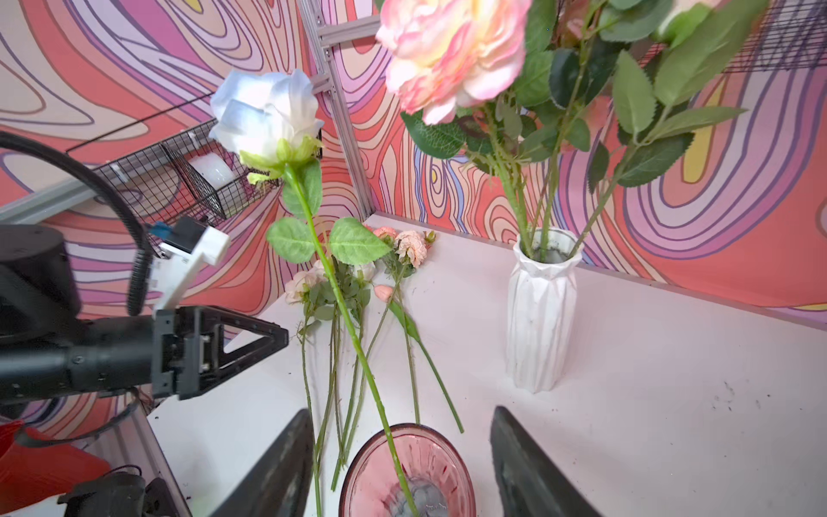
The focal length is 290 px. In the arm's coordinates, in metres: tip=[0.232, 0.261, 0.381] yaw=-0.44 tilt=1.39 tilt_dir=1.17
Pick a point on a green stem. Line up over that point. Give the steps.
Green stem: at (297, 185)
Spot straight below the gripper: below the image
Error right in the image: about -0.061 m
Error up in the image: about 0.141 m
Image right, in the arm's axes = (cos(yaw), sin(yaw)) = (cos(-0.44), sin(-0.44)) = (0.905, -0.426)
Image up, in the arm's axes = (-sin(yaw), cos(yaw)) = (0.426, 0.905)
Move = error right * image right + error up * image up = -0.061 * (0.905, -0.426) + 0.141 * (0.426, 0.905) = (0.005, 0.154) m
New position = tip + move = (0.232, 0.261) + (0.005, 0.154) = (0.237, 0.415) m
Distance to move = sqrt(0.005^2 + 0.154^2) = 0.154 m
Lined up already (within 0.02 m)? 0.154 >= 0.02, so no
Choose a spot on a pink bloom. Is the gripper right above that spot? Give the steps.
Pink bloom: at (455, 44)
Spot straight below the gripper: below the image
Error right in the image: about 0.046 m
Error up in the image: about 0.110 m
Image right, in the arm's axes = (cos(yaw), sin(yaw)) = (cos(-0.44), sin(-0.44)) = (0.905, -0.426)
Image up, in the arm's axes = (-sin(yaw), cos(yaw)) = (0.426, 0.905)
Move = error right * image right + error up * image up = 0.046 * (0.905, -0.426) + 0.110 * (0.426, 0.905) = (0.088, 0.080) m
New position = tip + move = (0.232, 0.261) + (0.088, 0.080) = (0.320, 0.341) m
Distance to move = sqrt(0.088^2 + 0.080^2) = 0.119 m
Lined up (within 0.02 m)? 0.119 >= 0.02, so no
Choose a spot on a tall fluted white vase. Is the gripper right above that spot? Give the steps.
Tall fluted white vase: at (544, 284)
Spot straight below the gripper: below the image
Error right in the image: about 0.138 m
Error up in the image: about 0.191 m
Image right, in the arm's axes = (cos(yaw), sin(yaw)) = (cos(-0.44), sin(-0.44)) = (0.905, -0.426)
Image up, in the arm's axes = (-sin(yaw), cos(yaw)) = (0.426, 0.905)
Move = error right * image right + error up * image up = 0.138 * (0.905, -0.426) + 0.191 * (0.426, 0.905) = (0.206, 0.114) m
New position = tip + move = (0.232, 0.261) + (0.206, 0.114) = (0.438, 0.375) m
Distance to move = sqrt(0.206^2 + 0.114^2) = 0.235 m
Lined up (within 0.02 m)? 0.235 >= 0.02, so no
